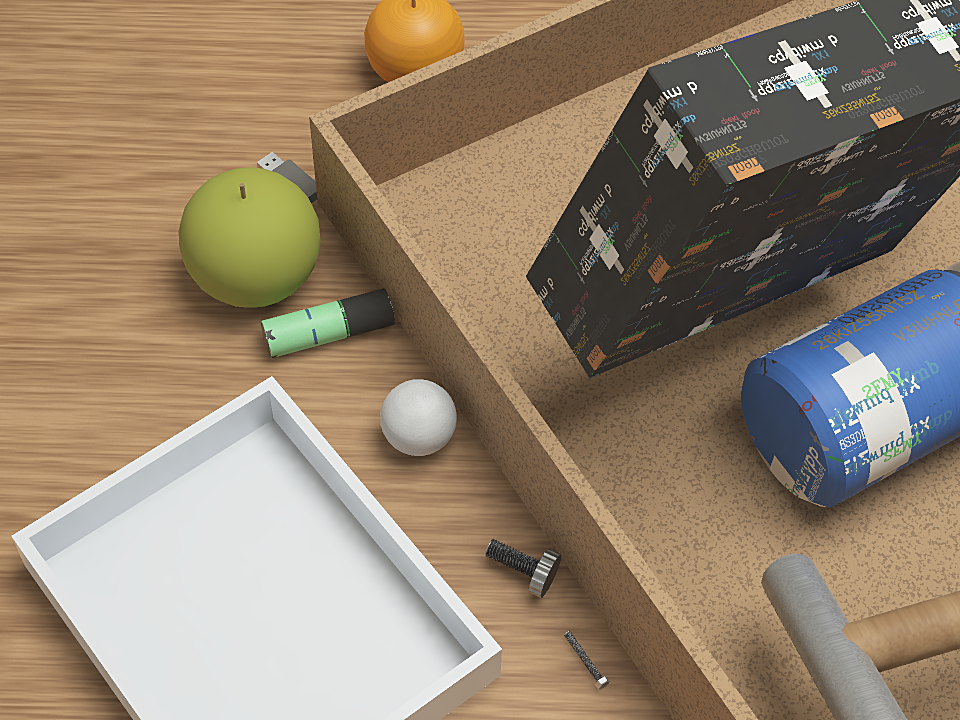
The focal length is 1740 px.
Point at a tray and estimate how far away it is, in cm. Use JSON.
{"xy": [255, 582], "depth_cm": 86.8}
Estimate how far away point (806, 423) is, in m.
0.841
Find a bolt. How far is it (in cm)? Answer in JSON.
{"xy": [587, 661], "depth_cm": 84.6}
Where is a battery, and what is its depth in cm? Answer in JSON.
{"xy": [327, 322], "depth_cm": 93.5}
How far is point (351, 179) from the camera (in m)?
0.923
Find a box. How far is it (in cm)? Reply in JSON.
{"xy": [756, 175], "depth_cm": 70.4}
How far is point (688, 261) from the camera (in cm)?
75.5
